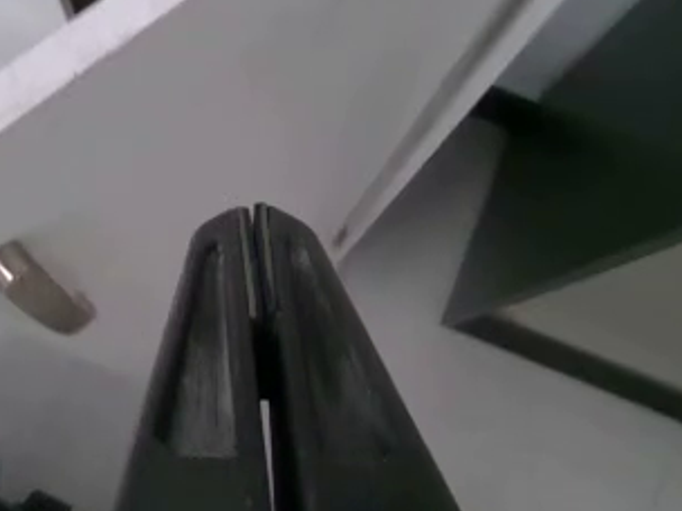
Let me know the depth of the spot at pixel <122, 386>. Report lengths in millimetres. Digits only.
935
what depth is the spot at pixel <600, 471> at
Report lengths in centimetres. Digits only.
104.4
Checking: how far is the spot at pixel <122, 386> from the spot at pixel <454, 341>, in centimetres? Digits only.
46.1
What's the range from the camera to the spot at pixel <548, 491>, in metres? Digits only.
1.033
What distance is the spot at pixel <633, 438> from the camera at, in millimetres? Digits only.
1061
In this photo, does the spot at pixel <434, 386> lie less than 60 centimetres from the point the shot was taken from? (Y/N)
N.
